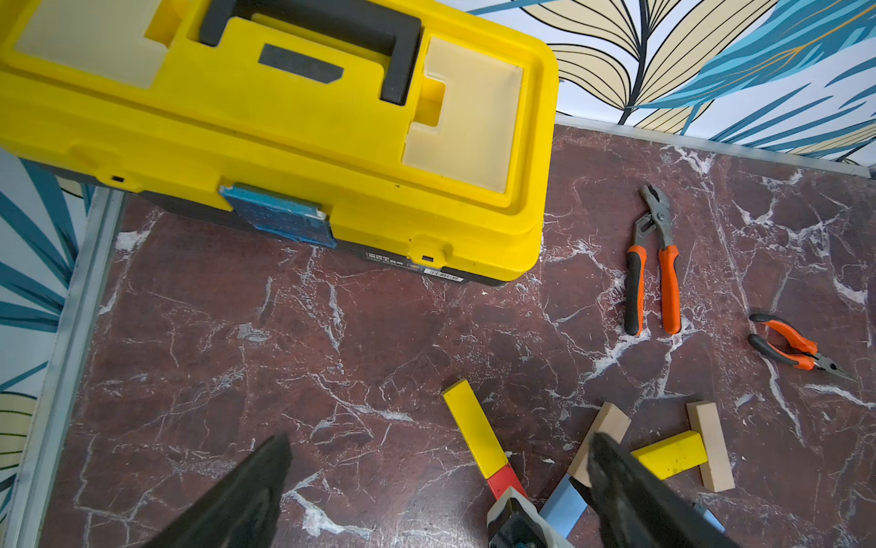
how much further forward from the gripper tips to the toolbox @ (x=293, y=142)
13.1 cm
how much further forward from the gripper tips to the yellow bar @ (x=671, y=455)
16.6 cm
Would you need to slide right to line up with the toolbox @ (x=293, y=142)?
No
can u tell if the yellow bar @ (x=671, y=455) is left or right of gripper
Right
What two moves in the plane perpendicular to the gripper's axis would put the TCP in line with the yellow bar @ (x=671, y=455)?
Right: 27.3 cm and down: 25.0 cm
